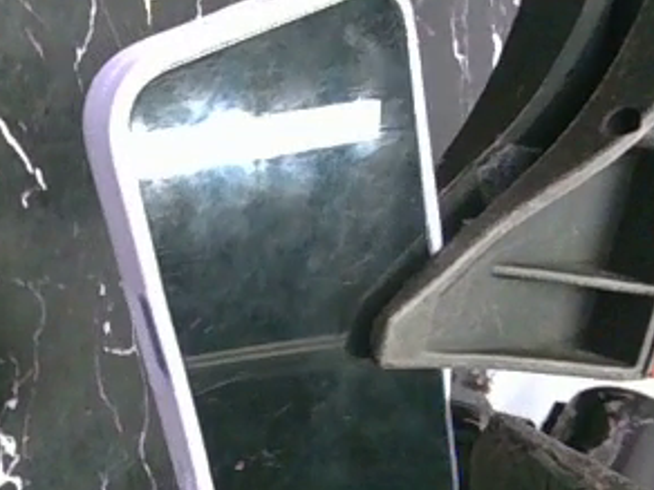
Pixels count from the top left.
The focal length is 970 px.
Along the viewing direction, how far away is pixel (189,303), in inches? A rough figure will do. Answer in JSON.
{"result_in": 7}

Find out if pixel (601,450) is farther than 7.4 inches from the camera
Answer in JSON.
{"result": true}

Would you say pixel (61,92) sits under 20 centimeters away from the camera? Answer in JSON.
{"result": false}

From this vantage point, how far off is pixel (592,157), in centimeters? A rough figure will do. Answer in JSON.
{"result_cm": 24}

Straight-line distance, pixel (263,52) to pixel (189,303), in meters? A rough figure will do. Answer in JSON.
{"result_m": 0.05}

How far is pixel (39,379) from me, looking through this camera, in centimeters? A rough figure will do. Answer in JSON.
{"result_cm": 29}

